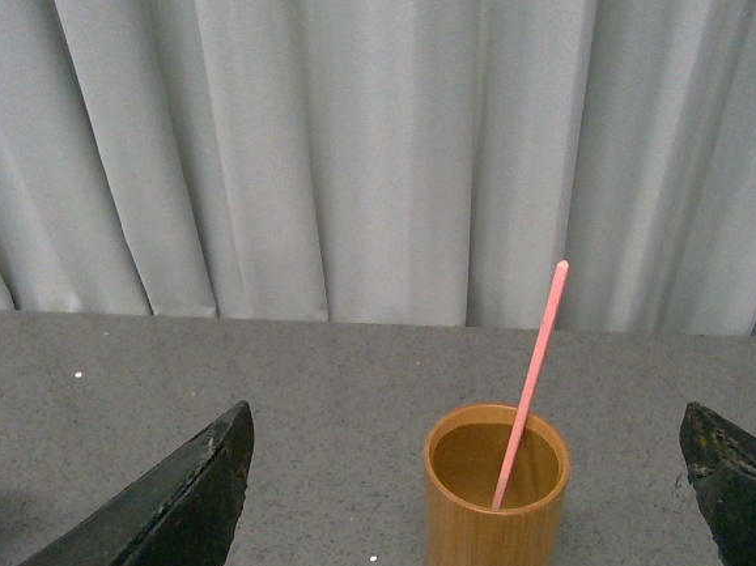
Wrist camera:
Question: what's the side-to-side gap from the fingers to the holder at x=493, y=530
I need it in cm. Reply in plain English.
Answer: To line the gripper up with the holder, it needs to move 3.3 cm to the right.

Question: Give the vertical distance between the gripper's pointing direction and the holder in the hand-mounted camera view. I need it in cm. Reply in plain English.
Answer: In the tool frame, the holder's up/down displacement from the approach line is 17.1 cm down.

Question: How far ahead, along the approach direction, is the holder from the gripper fingers, in cm? Reply in plain English.
Answer: The along-axis distance from the fingertips to the holder works out to 9.9 cm.

